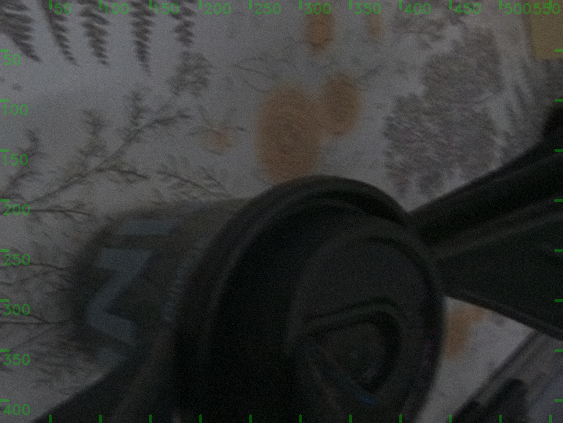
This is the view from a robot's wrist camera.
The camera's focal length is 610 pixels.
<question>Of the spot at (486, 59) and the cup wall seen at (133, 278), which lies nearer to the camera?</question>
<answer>cup wall seen at (133, 278)</answer>
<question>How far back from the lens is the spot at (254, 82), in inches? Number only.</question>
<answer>10.7</answer>
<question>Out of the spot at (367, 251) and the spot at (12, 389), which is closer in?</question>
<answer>spot at (367, 251)</answer>
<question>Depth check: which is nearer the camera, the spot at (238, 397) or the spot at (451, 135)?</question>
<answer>spot at (238, 397)</answer>
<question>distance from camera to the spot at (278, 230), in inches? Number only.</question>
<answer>5.8</answer>
